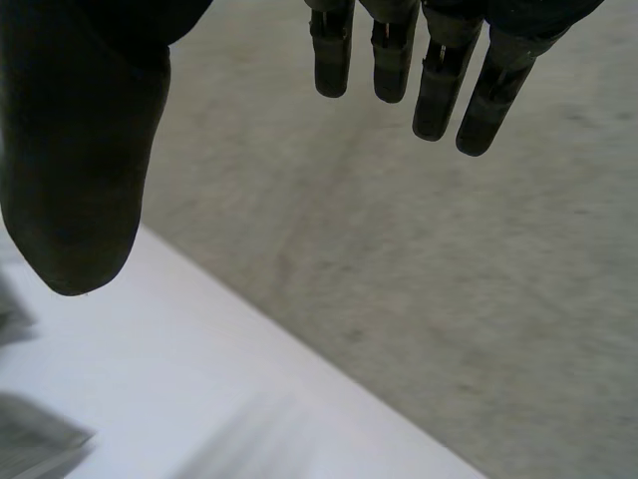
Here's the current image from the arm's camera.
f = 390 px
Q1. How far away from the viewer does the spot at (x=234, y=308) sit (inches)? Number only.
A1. 28.3

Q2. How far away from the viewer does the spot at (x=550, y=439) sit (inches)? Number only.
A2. 24.6

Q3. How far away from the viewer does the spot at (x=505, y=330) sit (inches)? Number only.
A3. 25.1

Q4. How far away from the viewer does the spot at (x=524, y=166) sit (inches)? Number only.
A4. 24.4

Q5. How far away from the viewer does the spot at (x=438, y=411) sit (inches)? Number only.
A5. 26.5

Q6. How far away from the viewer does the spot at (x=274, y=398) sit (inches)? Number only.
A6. 21.8

